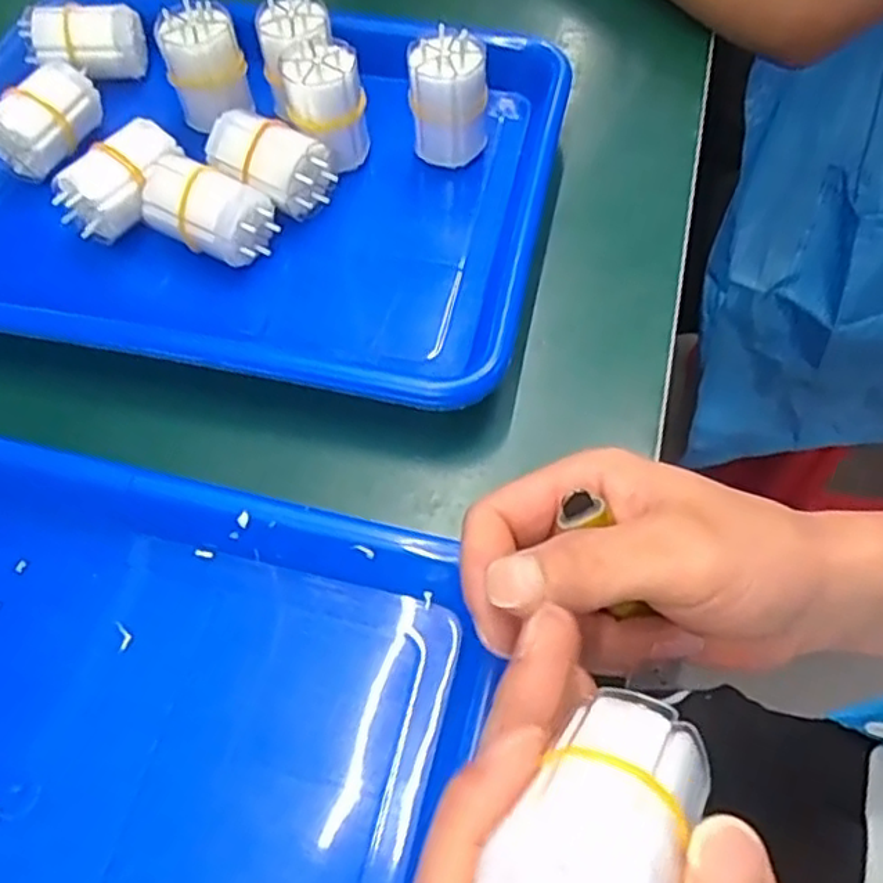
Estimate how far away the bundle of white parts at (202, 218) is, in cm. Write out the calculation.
Edges: (145, 180), (270, 244)
Physical span ≈ 7.1 cm
Apparent span = √((270 − 145)² + (244 − 180)²) = 140 px
Focal length ≈ 800 px
Distance from the camera = focal length × physical span ÷ apparent span = 800 × 7.1 ÷ 140 = 40.6 cm
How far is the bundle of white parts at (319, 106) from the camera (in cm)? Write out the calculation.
Edges: (319, 40), (338, 173)
Physical span ≈ 7.0 cm
Apparent span = √((338 − 319)² + (173 − 40)²) = 134 px
Distance from the camera = focal length × physical span ÷ apparent span = 800 × 7.0 ÷ 134 = 41.8 cm
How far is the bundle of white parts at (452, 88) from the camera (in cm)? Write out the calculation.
Edges: (443, 25), (450, 169)
Physical span ≈ 7.5 cm
Apparent span = √((450 − 443)² + (169 − 25)²) = 144 px
Distance from the camera = focal length × physical span ÷ apparent span = 800 × 7.5 ÷ 144 = 41.7 cm
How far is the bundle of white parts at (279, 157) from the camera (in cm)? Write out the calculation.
Edges: (215, 120), (330, 196)
Physical span ≈ 7.0 cm
Apparent span = √((330 − 215)² + (196 − 120)²) = 138 px
Distance from the camera = focal length × physical span ÷ apparent span = 800 × 7.0 ÷ 138 = 40.6 cm
